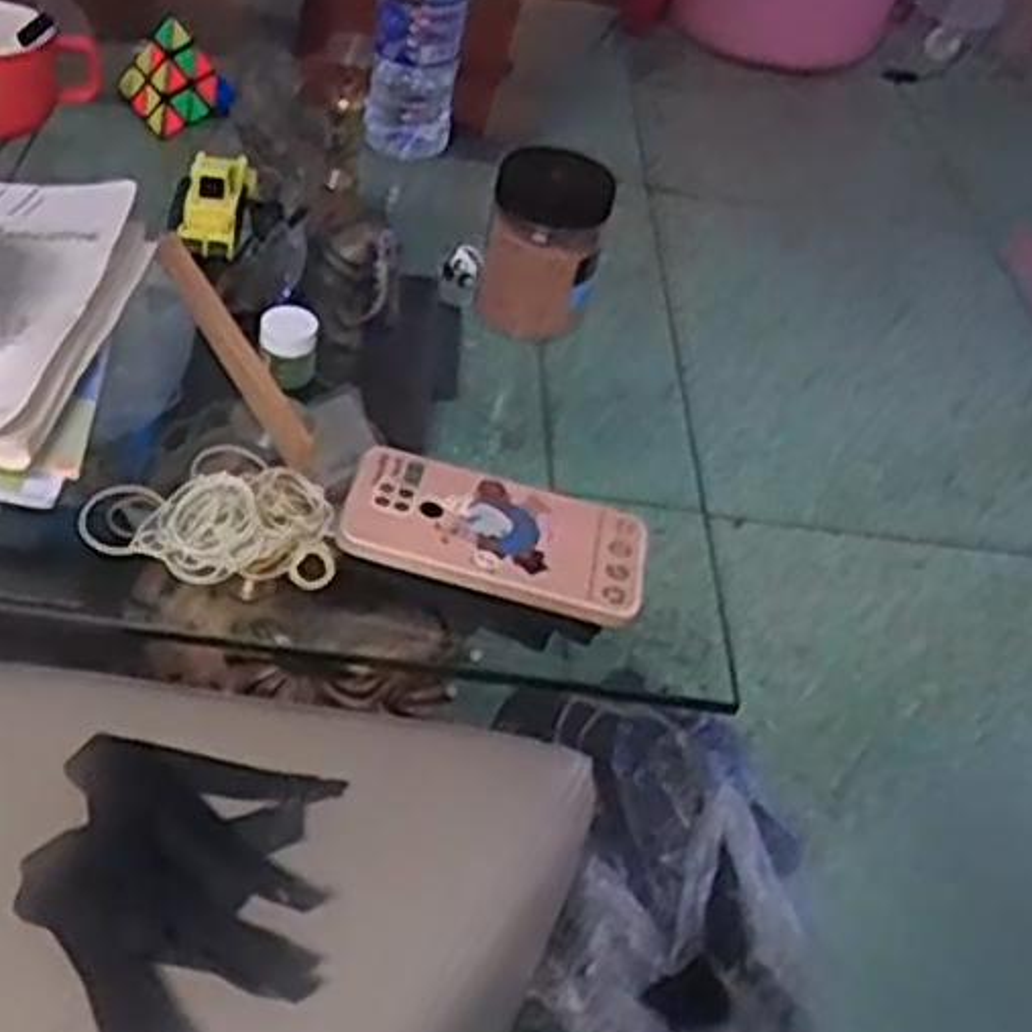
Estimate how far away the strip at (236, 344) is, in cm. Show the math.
Opposite edges: (161, 238), (311, 465)
Actual size parallel to the image plane ≈ 17.7 cm
Size in the image = √((311 − 161)² + (465 − 238)²) = 272 px
Focal length ≈ 1300 px
Depth = focal length × actual size / size in the image = 1300 × 17.7 / 272 = 84.6 cm
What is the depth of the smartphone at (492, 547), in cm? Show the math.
Opposite edges: (346, 494), (644, 579)
Actual size parallel to the image plane ≈ 16.8 cm
Size in the image = √((644 − 346)² + (579 − 494)²) = 310 px
Depth = focal length × actual size / size in the image = 1300 × 16.8 / 310 = 70.5 cm
